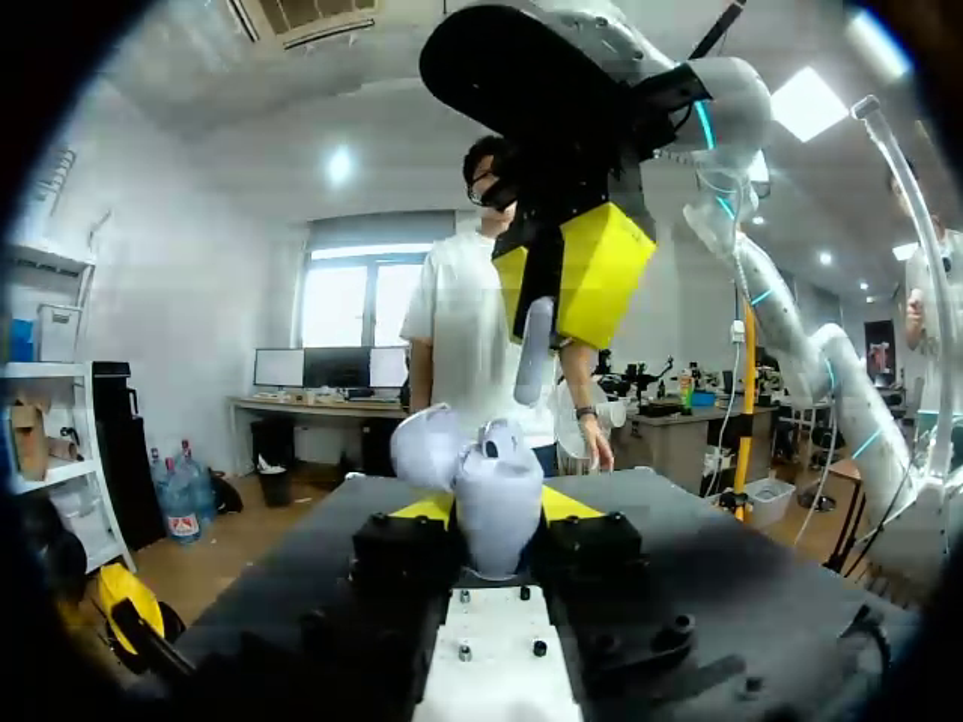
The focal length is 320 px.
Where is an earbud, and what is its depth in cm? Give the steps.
Position in the image: (534, 354)
Endpoints: (526, 405), (544, 297)
Span in the image = √((544 − 526)² + (405 − 297)²) = 109 px
Real span ≈ 3.4 cm
Distance = focal length × real span ÷ span in the image = 320 × 3.4 ÷ 109 = 10.0 cm
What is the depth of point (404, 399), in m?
2.240
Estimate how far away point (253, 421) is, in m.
2.258
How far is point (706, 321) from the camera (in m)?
2.757
